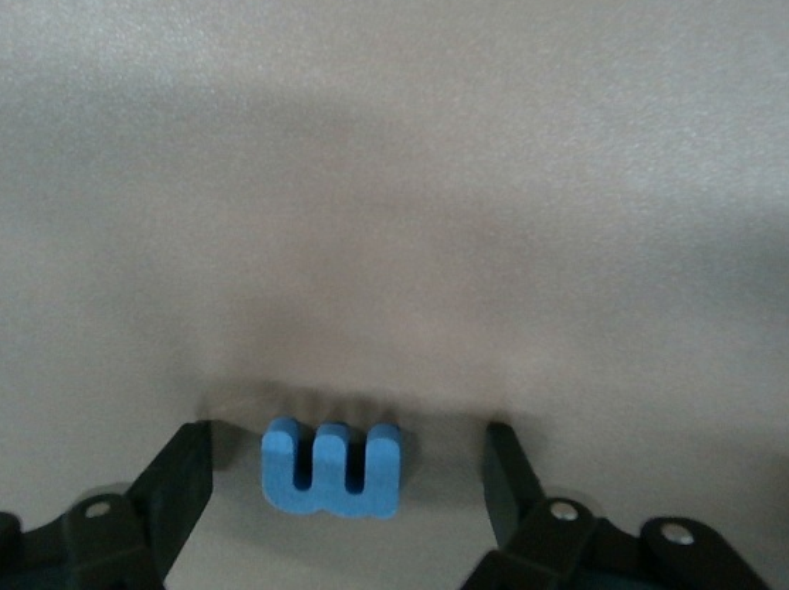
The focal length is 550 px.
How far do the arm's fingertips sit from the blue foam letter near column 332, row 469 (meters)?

0.023

